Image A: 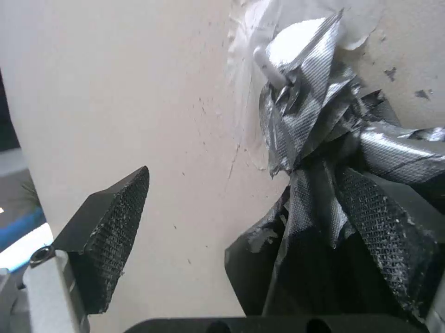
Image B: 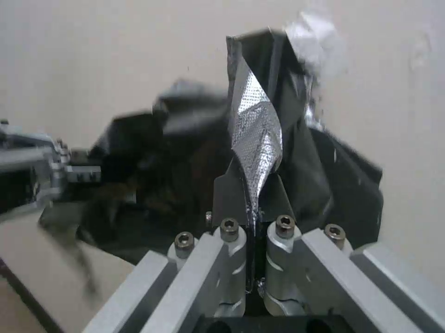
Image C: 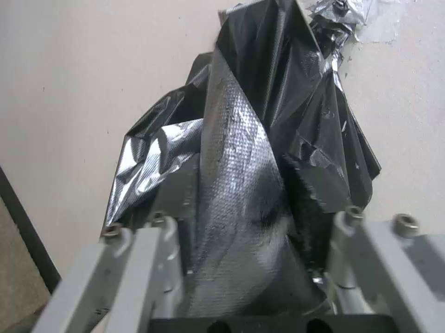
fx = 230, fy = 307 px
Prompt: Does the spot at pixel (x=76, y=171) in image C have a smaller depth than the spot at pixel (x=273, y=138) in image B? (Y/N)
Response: N.

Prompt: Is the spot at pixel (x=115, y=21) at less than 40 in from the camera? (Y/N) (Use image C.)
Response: Y.

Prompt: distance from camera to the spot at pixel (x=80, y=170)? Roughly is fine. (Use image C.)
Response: Approximately 22 in.

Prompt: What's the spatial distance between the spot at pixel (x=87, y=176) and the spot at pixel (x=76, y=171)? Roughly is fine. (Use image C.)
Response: Approximately 2 in.

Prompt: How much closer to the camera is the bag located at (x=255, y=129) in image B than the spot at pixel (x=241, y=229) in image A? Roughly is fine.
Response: 4 in.

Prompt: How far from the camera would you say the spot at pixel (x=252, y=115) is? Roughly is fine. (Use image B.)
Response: Approximately 5 in.

